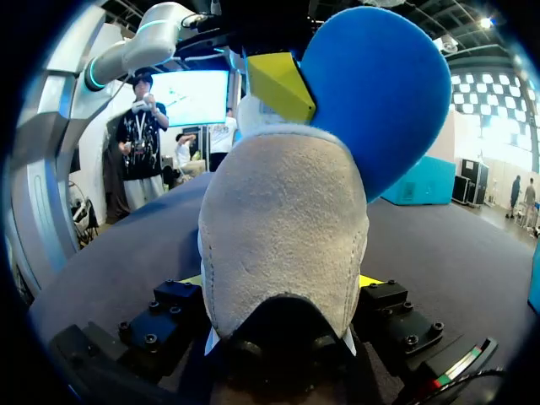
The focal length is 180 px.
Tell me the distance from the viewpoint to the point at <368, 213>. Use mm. 332 millimeters
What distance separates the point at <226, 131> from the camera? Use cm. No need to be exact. 267 centimeters
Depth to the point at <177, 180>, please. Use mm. 3375 millimeters
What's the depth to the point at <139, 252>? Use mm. 175 millimeters
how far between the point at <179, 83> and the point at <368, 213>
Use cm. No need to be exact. 208 centimeters
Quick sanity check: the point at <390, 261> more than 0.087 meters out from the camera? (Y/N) Y
